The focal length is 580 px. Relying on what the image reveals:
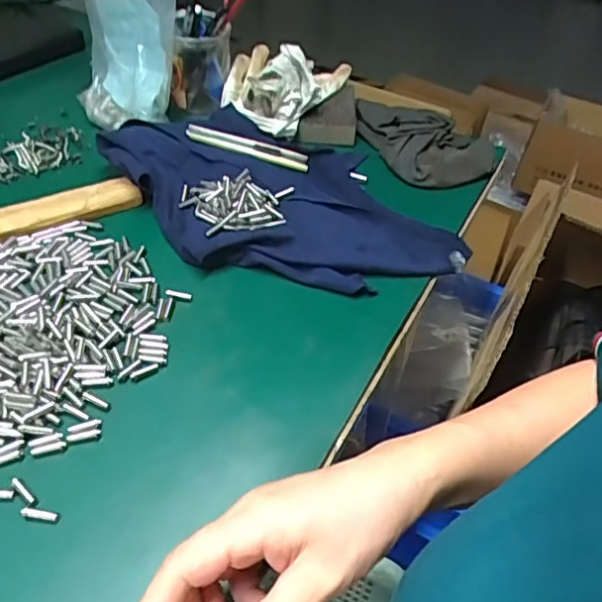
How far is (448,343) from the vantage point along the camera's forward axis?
729 mm

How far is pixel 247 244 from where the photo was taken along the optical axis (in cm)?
49.6

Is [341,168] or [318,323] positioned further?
[341,168]

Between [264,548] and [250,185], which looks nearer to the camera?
[264,548]

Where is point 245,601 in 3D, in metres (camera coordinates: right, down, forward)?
(-0.028, 0.150, 0.289)

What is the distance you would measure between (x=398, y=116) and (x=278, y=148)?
0.157 m

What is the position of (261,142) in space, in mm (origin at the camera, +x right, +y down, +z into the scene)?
(-40, -163, 592)

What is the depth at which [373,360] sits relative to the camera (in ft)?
1.423

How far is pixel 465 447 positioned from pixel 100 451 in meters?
0.229

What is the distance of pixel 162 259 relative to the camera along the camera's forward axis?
503 mm

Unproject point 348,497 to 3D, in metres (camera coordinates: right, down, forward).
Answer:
(0.022, 0.093, 0.272)

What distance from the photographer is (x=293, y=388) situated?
419 millimetres

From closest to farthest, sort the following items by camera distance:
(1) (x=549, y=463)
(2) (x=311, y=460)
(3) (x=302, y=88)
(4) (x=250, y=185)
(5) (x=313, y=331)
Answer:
1. (1) (x=549, y=463)
2. (2) (x=311, y=460)
3. (5) (x=313, y=331)
4. (4) (x=250, y=185)
5. (3) (x=302, y=88)

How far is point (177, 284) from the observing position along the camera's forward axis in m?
0.482

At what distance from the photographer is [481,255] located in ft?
4.100

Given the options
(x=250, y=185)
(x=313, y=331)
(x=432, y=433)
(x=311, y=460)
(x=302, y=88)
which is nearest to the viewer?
(x=432, y=433)

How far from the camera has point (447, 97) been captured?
159.9cm

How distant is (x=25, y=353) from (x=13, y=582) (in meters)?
0.158

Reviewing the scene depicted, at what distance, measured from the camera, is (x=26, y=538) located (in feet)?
1.087

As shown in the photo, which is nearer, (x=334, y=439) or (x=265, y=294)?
(x=334, y=439)

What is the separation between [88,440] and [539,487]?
10.84 inches

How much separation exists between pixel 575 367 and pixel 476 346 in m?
0.437

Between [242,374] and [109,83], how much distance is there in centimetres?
41.8
